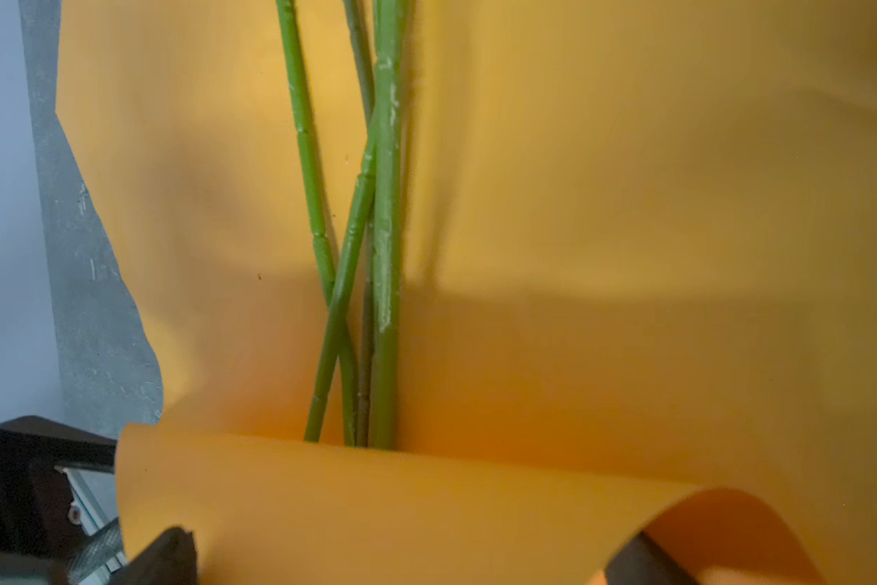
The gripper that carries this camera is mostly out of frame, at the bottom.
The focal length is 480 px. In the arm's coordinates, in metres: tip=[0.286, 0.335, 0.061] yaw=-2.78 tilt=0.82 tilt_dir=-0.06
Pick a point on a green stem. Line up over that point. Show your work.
Green stem: at (300, 98)
Where the gripper would land: (392, 555)
Gap right in the picture ≈ -0.084 m
Gap up in the picture ≈ 0.096 m
Picture right, in the arm's axes = (cos(yaw), sin(yaw)) = (cos(-2.78), sin(-2.78)) = (-0.935, -0.354)
Picture up, in the arm's axes = (-sin(yaw), cos(yaw)) = (0.354, -0.935)
Move = gap right × picture right + gap up × picture up = -0.084 × (-0.935, -0.354) + 0.096 × (0.354, -0.935) = (0.113, -0.060) m
New position = tip + move = (0.286, 0.335) + (0.113, -0.060) = (0.399, 0.275) m
Distance to move = √(0.113² + (-0.060)²) = 0.128 m
Lined up already (within 0.02 m)? 0.128 ≥ 0.02, so no
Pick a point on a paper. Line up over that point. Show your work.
Paper: at (741, 208)
Where the gripper would land: (392, 555)
Gap right in the picture ≈ 0.044 m
Gap up in the picture ≈ 0.062 m
Picture right, in the arm's axes = (cos(yaw), sin(yaw)) = (cos(-2.78), sin(-2.78)) = (-0.935, -0.354)
Picture up, in the arm's axes = (-sin(yaw), cos(yaw)) = (0.354, -0.935)
Move = gap right × picture right + gap up × picture up = 0.044 × (-0.935, -0.354) + 0.062 × (0.354, -0.935) = (-0.019, -0.074) m
New position = tip + move = (0.286, 0.335) + (-0.019, -0.074) = (0.267, 0.261) m
Distance to move = √((-0.019)² + (-0.074)²) = 0.076 m
Lined up already (within 0.02 m)? 0.076 ≥ 0.02, so no
